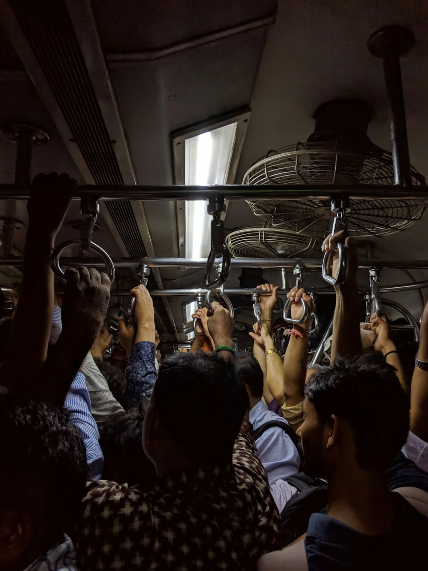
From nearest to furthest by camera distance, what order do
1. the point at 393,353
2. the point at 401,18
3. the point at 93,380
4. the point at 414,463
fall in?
the point at 401,18, the point at 414,463, the point at 93,380, the point at 393,353

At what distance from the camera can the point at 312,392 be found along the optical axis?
120cm

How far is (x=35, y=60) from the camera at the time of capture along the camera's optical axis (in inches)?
40.6

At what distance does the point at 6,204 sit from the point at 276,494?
6.22ft

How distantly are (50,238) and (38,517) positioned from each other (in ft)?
1.97

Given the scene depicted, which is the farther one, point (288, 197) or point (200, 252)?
point (200, 252)

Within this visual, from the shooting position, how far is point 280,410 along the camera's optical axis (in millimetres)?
2552

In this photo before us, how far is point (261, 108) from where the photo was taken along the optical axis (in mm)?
1597

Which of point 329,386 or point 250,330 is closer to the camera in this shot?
point 329,386

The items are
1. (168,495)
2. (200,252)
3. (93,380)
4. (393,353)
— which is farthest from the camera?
(200,252)

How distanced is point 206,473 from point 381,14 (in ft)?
4.24

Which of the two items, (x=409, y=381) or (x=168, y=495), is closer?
(x=168, y=495)

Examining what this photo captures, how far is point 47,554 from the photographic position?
77 centimetres

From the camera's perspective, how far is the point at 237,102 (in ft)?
4.58

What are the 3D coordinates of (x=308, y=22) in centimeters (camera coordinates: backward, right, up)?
(-118, 27, 76)

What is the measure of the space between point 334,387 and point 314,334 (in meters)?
1.93

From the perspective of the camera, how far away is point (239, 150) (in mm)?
1593

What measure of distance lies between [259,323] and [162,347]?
309cm

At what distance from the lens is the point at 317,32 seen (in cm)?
122

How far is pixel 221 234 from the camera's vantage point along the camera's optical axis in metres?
1.13

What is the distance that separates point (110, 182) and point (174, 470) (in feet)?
3.79

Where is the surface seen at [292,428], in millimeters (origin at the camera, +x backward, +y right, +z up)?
(-1961, 376, -689)

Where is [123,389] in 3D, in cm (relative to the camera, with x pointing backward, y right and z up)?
(-242, -54, -61)
